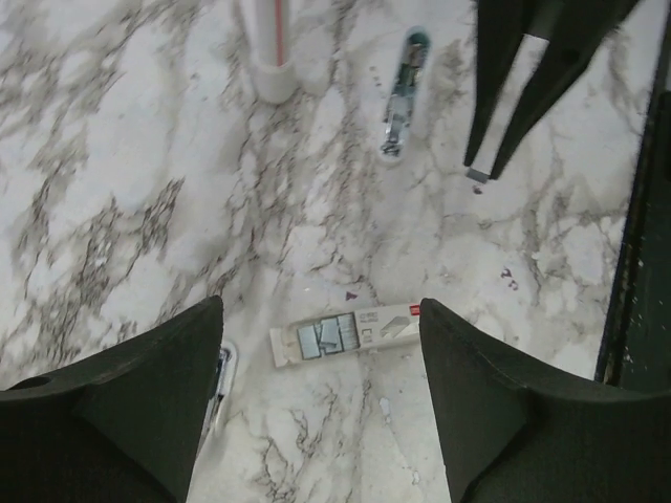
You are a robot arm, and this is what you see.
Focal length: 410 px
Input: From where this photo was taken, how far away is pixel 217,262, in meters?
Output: 0.327 meters
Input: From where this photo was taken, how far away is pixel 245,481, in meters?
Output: 0.284 meters
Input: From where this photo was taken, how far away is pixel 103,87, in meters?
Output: 0.361 meters
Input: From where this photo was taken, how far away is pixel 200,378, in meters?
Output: 0.125 meters
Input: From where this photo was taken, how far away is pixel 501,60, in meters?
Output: 0.189 meters
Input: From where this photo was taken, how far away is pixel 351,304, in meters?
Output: 0.328 meters
